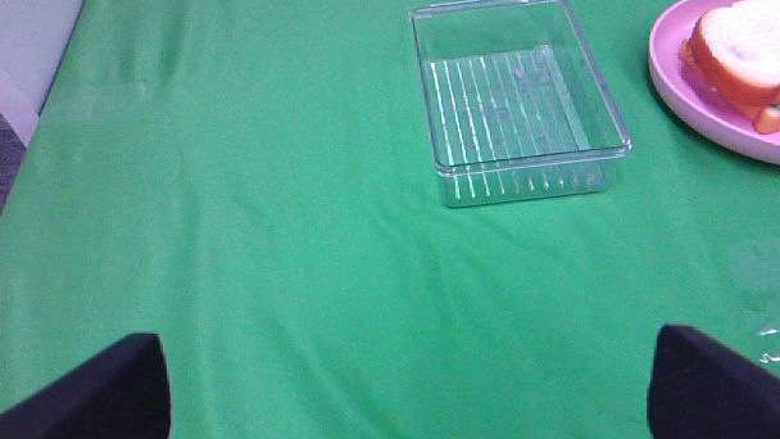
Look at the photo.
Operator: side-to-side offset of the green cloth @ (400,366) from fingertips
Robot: 0.001m to the left.
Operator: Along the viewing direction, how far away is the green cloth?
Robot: 0.387m.
